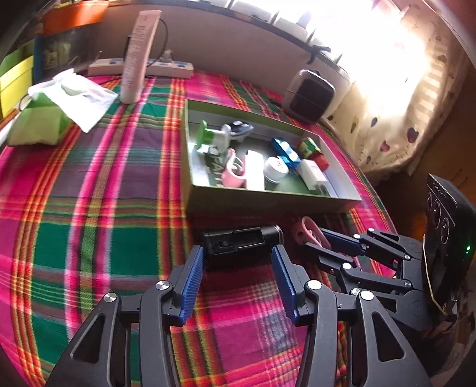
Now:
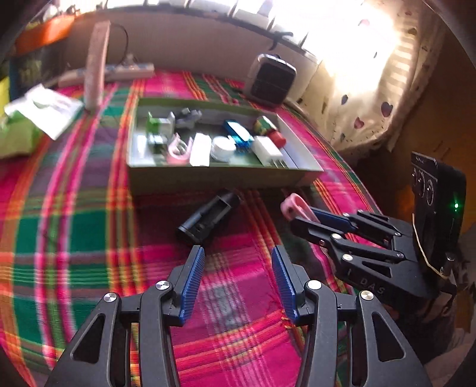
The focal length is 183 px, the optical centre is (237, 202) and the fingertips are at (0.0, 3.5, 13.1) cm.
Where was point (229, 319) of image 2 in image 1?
[282, 343]
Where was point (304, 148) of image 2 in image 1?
[344, 174]
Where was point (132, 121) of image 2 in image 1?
[185, 128]
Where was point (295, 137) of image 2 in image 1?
[336, 162]
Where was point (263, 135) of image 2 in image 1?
[308, 158]
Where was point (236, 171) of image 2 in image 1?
[292, 197]
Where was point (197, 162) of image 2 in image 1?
[251, 181]
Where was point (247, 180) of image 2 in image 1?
[299, 207]
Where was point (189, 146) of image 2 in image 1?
[245, 164]
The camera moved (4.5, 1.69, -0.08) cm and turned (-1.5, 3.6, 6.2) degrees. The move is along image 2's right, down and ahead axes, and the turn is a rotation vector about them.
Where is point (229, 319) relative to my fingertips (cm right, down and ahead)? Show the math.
Match in image 1: (282, 343)
Lens distortion: too large to triangulate
Estimated depth ≈ 11.6 cm
Right of the camera ≈ -0.6 cm
Down from the camera ≈ 8.6 cm
Offset = (right, down, depth) - fingertips = (-0.6, 8.6, 11.6) - (0.0, 3.5, 13.1) = (-0.6, 5.1, -1.5) cm
Between the fingers? no
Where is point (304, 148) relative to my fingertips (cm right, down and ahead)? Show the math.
Match in image 1: (344, 174)
Lens distortion: too large to triangulate
Estimated depth ≈ 26.3 cm
Right of the camera ≈ 10.4 cm
Down from the camera ≈ -8.4 cm
Offset = (right, down, depth) - fingertips = (10.4, -8.4, 26.3) - (0.0, 3.5, 13.1) = (10.4, -11.9, 13.2) cm
Between the fingers? no
